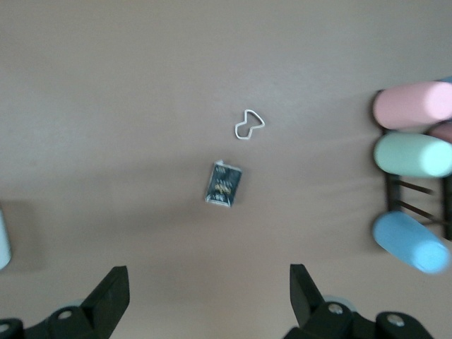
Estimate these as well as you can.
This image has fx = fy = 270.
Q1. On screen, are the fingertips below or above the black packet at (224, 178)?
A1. The fingertips appear below the black packet at (224, 178) in the picture.

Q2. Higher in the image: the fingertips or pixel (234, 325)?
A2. In the image, the fingertips appear higher than pixel (234, 325).

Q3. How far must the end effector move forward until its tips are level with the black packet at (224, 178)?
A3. I'd say 0.362 metres.

